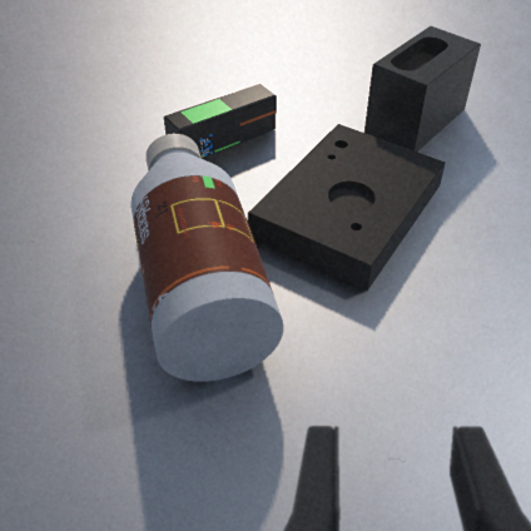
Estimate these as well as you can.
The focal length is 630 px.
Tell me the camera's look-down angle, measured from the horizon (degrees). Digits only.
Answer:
46
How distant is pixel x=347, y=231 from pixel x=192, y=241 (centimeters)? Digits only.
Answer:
9.4
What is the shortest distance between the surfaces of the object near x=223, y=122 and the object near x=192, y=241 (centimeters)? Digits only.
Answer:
2.5
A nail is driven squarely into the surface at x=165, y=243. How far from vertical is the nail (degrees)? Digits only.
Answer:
33
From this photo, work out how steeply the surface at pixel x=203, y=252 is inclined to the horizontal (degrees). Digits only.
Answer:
2
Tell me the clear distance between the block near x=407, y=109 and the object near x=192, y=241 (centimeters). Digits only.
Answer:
12.4
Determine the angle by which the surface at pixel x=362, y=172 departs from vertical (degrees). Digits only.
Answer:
90
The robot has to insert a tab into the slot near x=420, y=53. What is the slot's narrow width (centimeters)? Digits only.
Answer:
2.0
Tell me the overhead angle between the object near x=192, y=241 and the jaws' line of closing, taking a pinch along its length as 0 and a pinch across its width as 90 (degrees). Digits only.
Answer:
71
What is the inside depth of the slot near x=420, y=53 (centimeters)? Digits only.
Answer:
1.1
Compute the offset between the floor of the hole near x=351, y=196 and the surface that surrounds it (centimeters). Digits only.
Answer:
0.5
